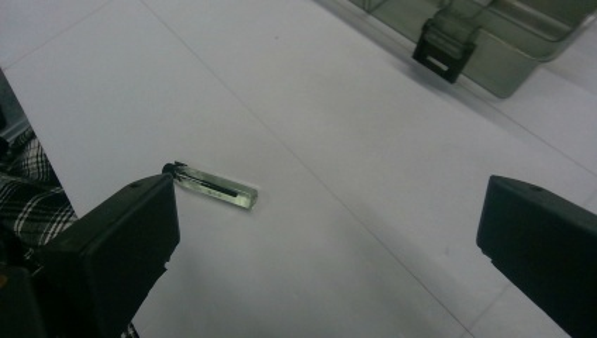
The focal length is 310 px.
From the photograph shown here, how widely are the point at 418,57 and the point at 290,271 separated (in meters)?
0.131

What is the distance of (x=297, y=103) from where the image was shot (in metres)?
0.174

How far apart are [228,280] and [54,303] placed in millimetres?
91

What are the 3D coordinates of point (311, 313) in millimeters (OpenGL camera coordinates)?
(6, -63, -132)

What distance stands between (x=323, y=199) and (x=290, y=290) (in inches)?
1.76

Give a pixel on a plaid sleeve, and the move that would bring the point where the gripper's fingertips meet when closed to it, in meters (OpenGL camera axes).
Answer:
[27,190], offset (-0.227, -0.011, -0.132)

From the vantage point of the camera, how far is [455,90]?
164mm

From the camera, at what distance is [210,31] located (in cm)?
20.4

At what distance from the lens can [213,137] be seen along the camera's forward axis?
17.2 centimetres

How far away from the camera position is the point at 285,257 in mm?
142

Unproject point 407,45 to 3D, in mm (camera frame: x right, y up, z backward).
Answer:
(65, 72, -180)

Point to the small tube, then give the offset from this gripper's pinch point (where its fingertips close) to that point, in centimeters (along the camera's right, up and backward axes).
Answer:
(211,186), offset (-5.2, -0.3, -4.2)

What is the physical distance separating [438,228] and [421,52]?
0.092m

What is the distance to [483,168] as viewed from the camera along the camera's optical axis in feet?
0.481

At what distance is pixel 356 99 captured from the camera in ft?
0.558

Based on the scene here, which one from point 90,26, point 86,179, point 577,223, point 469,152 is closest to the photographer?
point 577,223

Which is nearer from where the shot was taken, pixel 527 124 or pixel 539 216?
pixel 539 216

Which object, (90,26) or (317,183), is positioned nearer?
(317,183)

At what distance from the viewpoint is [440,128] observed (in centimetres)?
15.7
